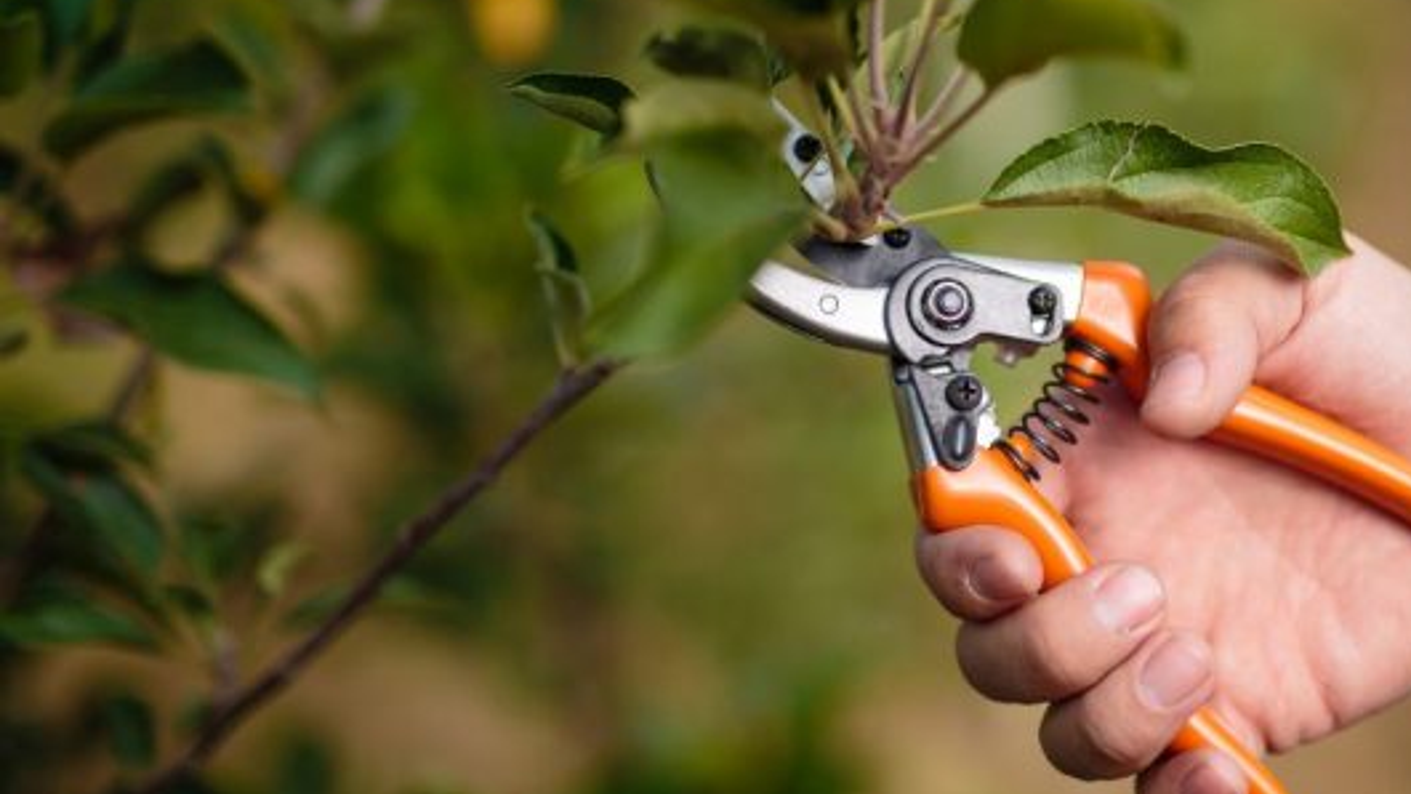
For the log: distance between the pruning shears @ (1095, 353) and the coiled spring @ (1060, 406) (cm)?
1.7 cm.
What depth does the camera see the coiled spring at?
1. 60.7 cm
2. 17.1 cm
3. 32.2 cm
1.
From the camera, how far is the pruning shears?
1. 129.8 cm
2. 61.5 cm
2.
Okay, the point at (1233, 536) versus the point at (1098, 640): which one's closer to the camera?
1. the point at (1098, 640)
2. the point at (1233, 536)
1.
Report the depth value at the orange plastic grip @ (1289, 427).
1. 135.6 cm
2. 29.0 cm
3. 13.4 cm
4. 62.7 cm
4.
